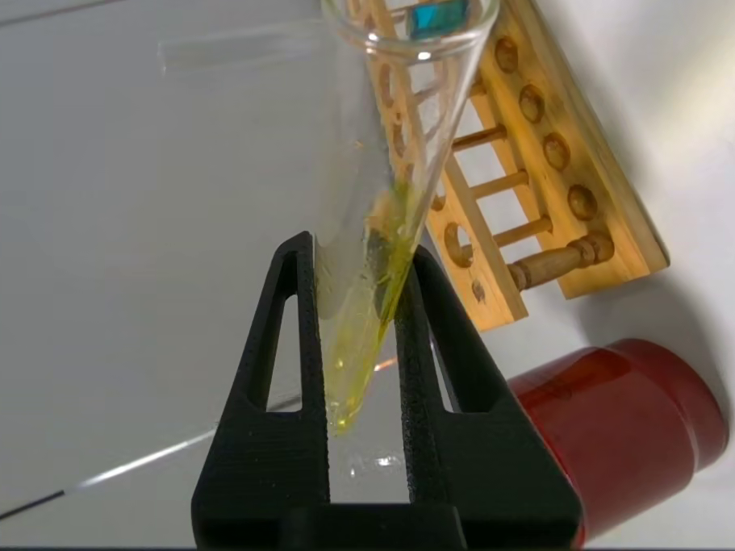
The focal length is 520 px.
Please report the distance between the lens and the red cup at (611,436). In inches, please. 9.6 in
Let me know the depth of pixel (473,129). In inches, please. 14.2 in
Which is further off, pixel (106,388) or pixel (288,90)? pixel (288,90)
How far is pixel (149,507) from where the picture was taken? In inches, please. 15.1 in
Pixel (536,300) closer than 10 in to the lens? no
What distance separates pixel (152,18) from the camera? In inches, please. 18.1 in
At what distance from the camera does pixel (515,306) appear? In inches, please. 9.3 in
